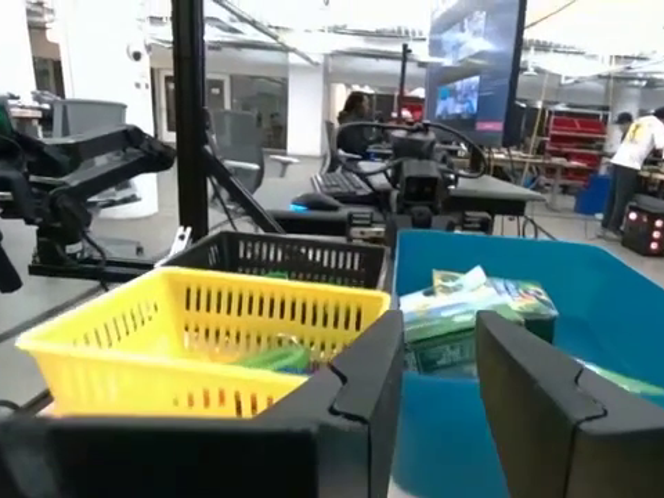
How far apart are the jaw tips and the bin seen at (619,345), in mm? Digits only.

293

